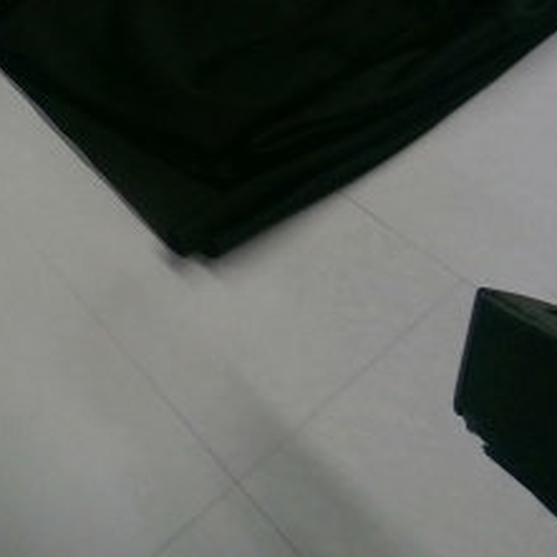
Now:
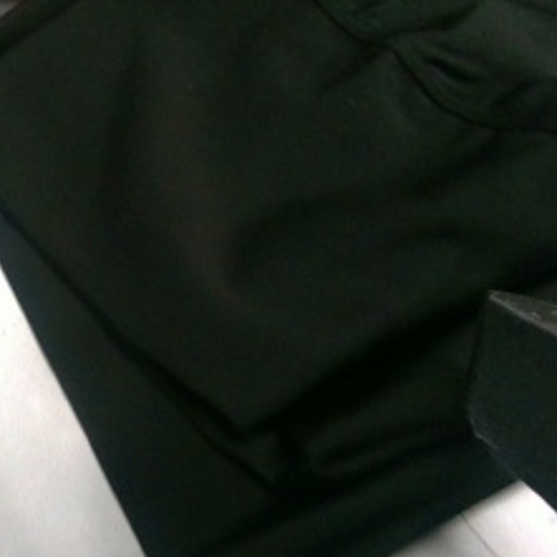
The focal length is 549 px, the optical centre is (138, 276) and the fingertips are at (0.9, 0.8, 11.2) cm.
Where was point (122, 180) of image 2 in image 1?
[122, 50]
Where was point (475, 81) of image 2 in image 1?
out of view
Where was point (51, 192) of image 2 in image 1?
[79, 66]
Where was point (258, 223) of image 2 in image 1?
[210, 58]
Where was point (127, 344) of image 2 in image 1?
[135, 137]
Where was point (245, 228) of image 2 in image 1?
[202, 62]
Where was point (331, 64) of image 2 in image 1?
out of view
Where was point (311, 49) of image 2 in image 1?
out of view
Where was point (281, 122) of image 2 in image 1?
[217, 11]
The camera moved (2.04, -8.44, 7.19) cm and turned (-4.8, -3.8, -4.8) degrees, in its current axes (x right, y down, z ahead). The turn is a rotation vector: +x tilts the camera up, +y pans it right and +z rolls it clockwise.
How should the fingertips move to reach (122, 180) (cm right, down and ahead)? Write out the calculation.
In image 1: (122, 50)
Lens distortion: small
With the camera's turn undone = (122, 50) rotated by (4.8, 3.8, 4.8) degrees = (180, -5)
Parallax in y = -5 - 180 = -185 px
Pixels from centre = -5 - 276 = -281 px
Depth = (focal length * move down - pixels from centre * move ahead) / parallax = (549 * (-8.44) - (-281) * 7.19) / (-185) = (-4633.56 - (-2020.39)) / (-185) = -2613.17 / (-185) = 14.1 cm
Right of the camera = (x - centre x) * depth / focal length = (122 - 138) * 14.1 / 549 = -0.4 cm
Down from the camera = (y - centre y) * depth / focal length = (180 - 276) * 14.1 / 549 = -2.5 cm
Offset = (right, down, depth) - fingertips = (-0.4, -2.5, 14.1) - (0.9, 0.8, 11.2) = (-1.3, -3.3, 2.9) cm
Is that point where the fingertips would close? no
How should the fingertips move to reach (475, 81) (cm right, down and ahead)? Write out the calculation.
In image 1: out of view, so can't triangulate
Depth by eye: about 13.8 cm
Right of the camera = (x - centre x) * depth / focal length = (475 - 138) * 13.8 / 549 = 8.5 cm
Down from the camera = (y - centre y) * depth / focal length = (81 - 276) * 13.8 / 549 = -4.9 cm
Offset = (right, down, depth) - fingertips = (8.5, -4.9, 13.8) - (0.9, 0.8, 11.2) = (7.6, -5.7, 2.6) cm
Is that point where the fingertips would close? no
